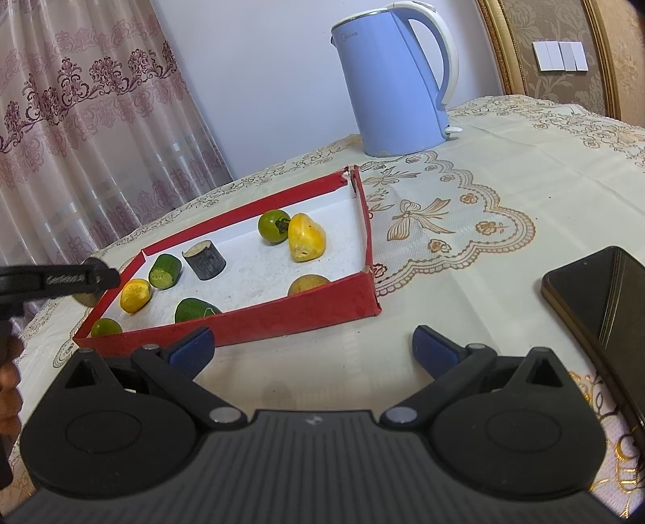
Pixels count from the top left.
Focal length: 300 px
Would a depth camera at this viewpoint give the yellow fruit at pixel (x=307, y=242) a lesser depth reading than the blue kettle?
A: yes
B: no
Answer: A
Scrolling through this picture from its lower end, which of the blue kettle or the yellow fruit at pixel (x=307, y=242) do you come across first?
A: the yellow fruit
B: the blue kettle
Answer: A
